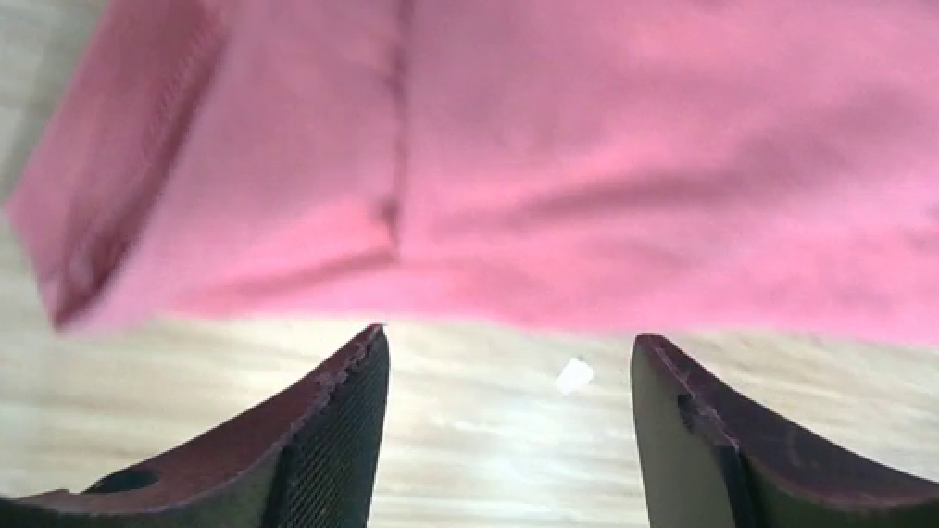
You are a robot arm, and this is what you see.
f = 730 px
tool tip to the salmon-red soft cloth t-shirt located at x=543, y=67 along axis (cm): 7.2
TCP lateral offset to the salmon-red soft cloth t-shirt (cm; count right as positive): +0.7
